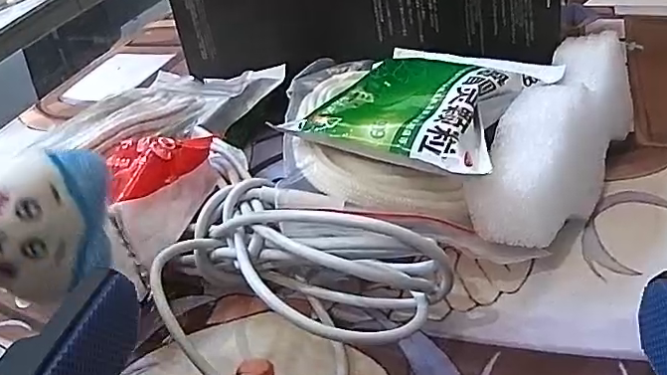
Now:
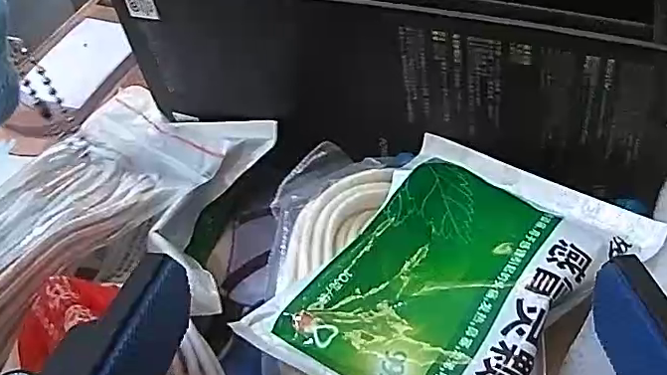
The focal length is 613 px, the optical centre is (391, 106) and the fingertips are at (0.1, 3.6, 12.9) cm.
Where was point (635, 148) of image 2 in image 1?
[531, 30]
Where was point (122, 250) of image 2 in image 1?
[172, 134]
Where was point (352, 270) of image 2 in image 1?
[346, 95]
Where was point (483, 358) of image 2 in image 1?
[438, 115]
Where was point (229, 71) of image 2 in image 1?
[250, 29]
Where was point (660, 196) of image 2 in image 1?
[553, 55]
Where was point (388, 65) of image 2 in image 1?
out of view
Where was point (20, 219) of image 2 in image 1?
[91, 120]
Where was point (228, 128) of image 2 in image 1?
[247, 76]
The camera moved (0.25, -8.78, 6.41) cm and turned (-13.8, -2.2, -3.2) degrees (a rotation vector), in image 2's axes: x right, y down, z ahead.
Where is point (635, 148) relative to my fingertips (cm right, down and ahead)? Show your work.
Match in image 1: (531, 30)
Lens distortion: large, but it has little effect on this depth
Without the rotation = (531, 30) rotated by (13.8, 2.2, 3.2) degrees = (574, -120)
Parallax in y = -120 − 148 = -268 px
Pixels from centre = -120 − 106 = -226 px
Depth = (focal length × move down − pixels from centre × move ahead) ÷ parallax = (613 × (-8.78) − (-226) × 6.41) ÷ (-268) = (-5382.14 − (-1448.66)) ÷ (-268) = -3933.48 ÷ (-268) = 14.7 cm
Right of the camera ≈ 6.2 cm
Down from the camera ≈ 1.1 cm
Offset = (right, down, depth) − fingertips = (6.2, 1.1, 14.7) − (0.1, 3.6, 12.9) = (6.1, -2.5, 1.8) cm
Between the fingers? no
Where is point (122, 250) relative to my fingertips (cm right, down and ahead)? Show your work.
Match in image 1: (172, 134)
Lens distortion: large, but it has little effect on this depth
Without the rotation = (172, 134) rotated by (13.8, 2.2, 3.2) degrees = (197, -26)
Parallax in y = -26 − 250 = -276 px
Pixels from centre = -26 − 106 = -132 px
Depth = (focal length × move down − pixels from centre × move ahead) ÷ parallax = (613 × (-8.78) − (-132) × 6.41) ÷ (-276) = (-5382.14 − (-846.12)) ÷ (-276) = -4536.02 ÷ (-276) = 16.4 cm
Right of the camera ≈ -7.9 cm
Down from the camera ≈ 4.2 cm
Offset = (right, down, depth) − fingertips = (-7.9, 4.2, 16.4) − (0.1, 3.6, 12.9) = (-8.0, 0.6, 3.5) cm
Between the fingers? no
